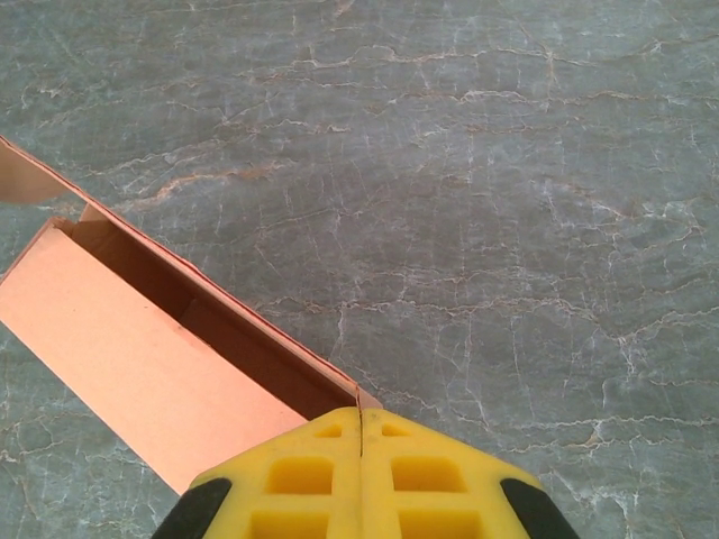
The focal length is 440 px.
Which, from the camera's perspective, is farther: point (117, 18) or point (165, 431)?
point (117, 18)

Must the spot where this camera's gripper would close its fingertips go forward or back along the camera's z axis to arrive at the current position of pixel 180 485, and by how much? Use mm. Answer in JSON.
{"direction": "forward", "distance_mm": 37}

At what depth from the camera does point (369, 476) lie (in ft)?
0.21

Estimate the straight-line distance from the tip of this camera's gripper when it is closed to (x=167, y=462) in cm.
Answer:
7.6

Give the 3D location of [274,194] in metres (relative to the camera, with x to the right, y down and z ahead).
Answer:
(-0.059, -0.047, 0.289)

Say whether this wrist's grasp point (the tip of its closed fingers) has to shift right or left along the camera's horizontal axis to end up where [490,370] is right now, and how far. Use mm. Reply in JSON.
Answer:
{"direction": "right", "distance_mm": 64}

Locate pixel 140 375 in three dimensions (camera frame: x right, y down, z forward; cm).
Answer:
(-7.2, 3.5, 14.0)

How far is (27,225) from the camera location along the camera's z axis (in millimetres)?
311

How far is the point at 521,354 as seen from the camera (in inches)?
8.88

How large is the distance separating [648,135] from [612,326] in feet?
0.41

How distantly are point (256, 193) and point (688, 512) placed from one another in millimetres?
281

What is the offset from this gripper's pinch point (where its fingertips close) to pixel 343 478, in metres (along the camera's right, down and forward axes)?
(-0.003, -0.004, -0.029)

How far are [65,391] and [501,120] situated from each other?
0.32 meters

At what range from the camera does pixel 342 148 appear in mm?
295

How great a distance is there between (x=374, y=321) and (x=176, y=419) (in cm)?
12.8

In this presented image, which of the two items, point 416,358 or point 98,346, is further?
point 416,358

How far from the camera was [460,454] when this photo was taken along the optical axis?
71 mm

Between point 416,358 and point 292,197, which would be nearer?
point 416,358

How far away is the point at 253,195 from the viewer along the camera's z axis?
0.29 meters

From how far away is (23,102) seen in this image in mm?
365

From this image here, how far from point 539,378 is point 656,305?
73mm

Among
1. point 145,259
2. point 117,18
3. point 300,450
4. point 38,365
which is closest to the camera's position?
point 300,450

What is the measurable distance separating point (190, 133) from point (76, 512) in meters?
0.25

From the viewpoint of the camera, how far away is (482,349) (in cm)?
22.9

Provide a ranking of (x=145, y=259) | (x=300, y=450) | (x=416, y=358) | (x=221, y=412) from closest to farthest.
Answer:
(x=300, y=450) < (x=221, y=412) < (x=145, y=259) < (x=416, y=358)

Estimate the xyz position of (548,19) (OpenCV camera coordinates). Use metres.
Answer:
(0.134, -0.178, 0.315)

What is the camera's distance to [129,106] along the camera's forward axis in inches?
13.53
